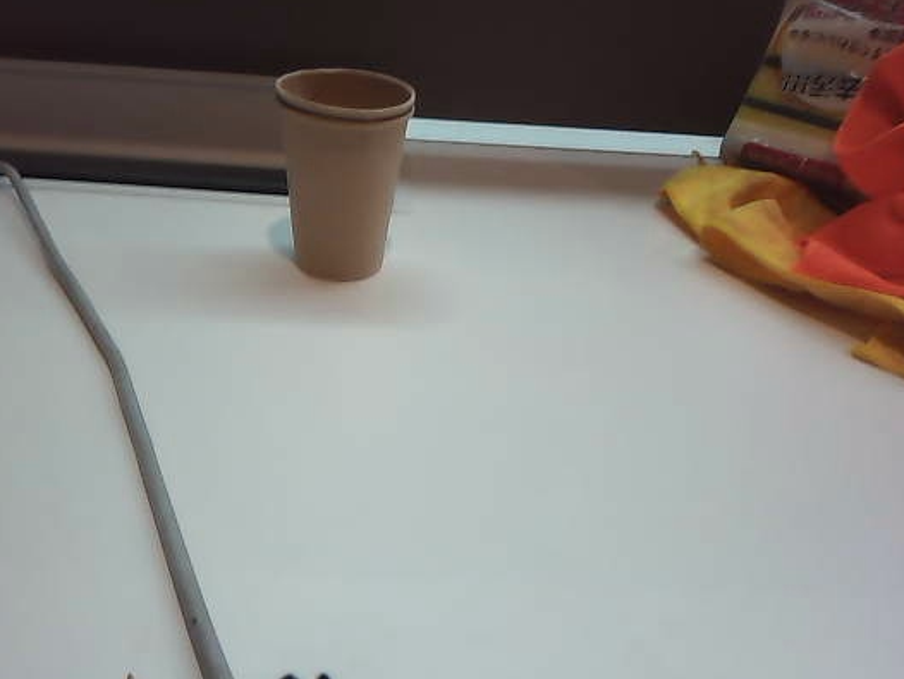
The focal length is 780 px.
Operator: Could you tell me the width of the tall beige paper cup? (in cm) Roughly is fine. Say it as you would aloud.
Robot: Six centimetres.
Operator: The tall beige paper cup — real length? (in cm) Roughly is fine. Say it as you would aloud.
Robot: Twelve centimetres.
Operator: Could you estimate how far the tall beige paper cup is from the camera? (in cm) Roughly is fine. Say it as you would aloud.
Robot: Forty-one centimetres.
